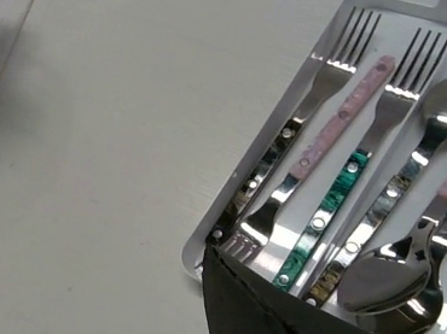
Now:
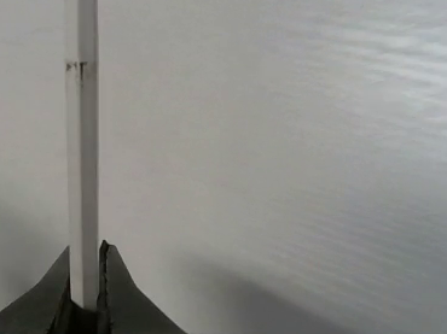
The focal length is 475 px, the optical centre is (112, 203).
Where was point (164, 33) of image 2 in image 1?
[110, 78]
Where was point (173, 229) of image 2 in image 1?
[90, 172]
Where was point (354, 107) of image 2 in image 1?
[187, 123]
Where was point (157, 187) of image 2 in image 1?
[87, 150]
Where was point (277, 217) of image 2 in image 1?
[144, 168]
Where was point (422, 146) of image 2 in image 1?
[209, 141]
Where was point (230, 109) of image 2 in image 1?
[133, 117]
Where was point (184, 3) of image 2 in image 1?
[123, 67]
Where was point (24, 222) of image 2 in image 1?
out of view
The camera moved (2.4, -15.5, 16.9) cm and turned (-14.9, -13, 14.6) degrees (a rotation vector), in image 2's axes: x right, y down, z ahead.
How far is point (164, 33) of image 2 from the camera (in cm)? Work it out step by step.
Match in image 1: (110, 78)
Lens distortion: small
Corrected for the turn = (110, 78) rotated by (14.9, 13, -14.6) degrees = (172, -80)
Shift in y = -80 - 33 = -113 px
Pixels from centre = -80 - 203 = -283 px
Depth = (focal length · move down - pixels from centre · move ahead) / shift = (475 · (-15.5) - (-283) · 16.9) / (-113) = (-7362.5 - (-4782.7)) / (-113) = -2579.8 / (-113) = 22.8 cm
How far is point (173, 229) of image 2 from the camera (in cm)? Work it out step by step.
Match in image 1: (90, 172)
Lens distortion: small
Corrected for the turn = (90, 172) rotated by (14.9, 13, -14.6) degrees = (176, 35)
Shift in y = 35 - 229 = -194 px
Pixels from centre = 35 - 203 = -168 px
Depth = (focal length · move down - pixels from centre · move ahead) / shift = (475 · (-15.5) - (-168) · 16.9) / (-194) = (-7362.5 - (-2839.2)) / (-194) = -4523.3 / (-194) = 23.3 cm
